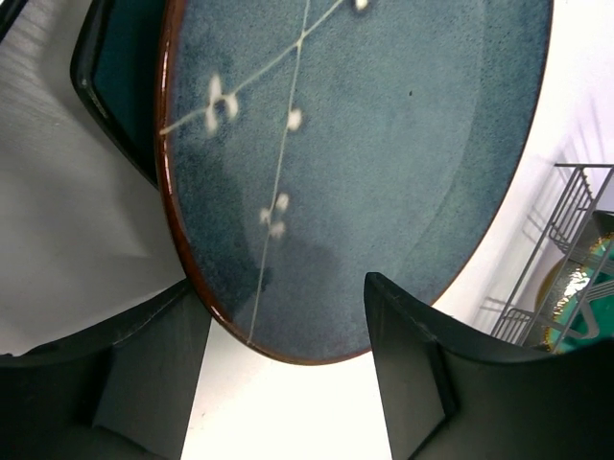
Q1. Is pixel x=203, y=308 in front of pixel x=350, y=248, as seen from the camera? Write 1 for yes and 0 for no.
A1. 1

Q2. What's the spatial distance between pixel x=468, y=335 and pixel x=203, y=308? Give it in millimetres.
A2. They're about 89 millimetres apart.

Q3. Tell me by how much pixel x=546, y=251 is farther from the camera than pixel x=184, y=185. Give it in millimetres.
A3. The gap is 370 millimetres.

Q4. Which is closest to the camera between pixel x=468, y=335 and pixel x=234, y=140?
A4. Pretty sure it's pixel x=468, y=335.

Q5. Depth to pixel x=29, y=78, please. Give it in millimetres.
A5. The depth is 96 millimetres.

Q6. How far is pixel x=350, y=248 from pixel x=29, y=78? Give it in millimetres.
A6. Around 129 millimetres, point to point.

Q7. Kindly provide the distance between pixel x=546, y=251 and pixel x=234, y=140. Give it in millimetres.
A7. That's roughly 488 millimetres.

